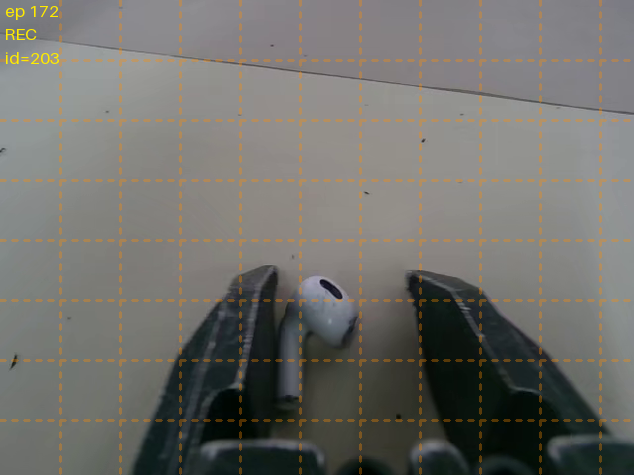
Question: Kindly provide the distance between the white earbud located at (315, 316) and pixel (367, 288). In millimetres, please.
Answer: 22 mm

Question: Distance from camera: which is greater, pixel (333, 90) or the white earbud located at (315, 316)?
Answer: pixel (333, 90)

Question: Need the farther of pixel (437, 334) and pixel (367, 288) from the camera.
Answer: pixel (367, 288)

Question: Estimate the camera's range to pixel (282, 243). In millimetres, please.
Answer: 113 mm

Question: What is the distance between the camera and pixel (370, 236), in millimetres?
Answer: 114 mm

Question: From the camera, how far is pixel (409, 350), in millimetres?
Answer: 96 mm

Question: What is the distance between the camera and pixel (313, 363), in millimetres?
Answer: 94 mm

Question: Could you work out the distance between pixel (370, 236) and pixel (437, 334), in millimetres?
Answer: 40 mm

